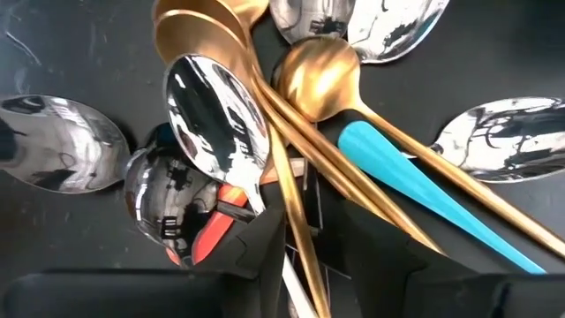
Is the silver spoon located at x=64, y=145 farther right than the robot hand? Reply YES or NO. -> NO.
For the gold spoon located at x=322, y=60 to end up at the silver spoon located at x=64, y=145, does it shift right or left? -> Left.
If the gripper moved straight forward, would it pass the light-blue handle at a distance of more than 5 cm? Reply YES or NO. -> NO.
Say whether the silver spoon located at x=64, y=145 appears up or down from the gold spoon located at x=322, y=60 in the image. -> Down.
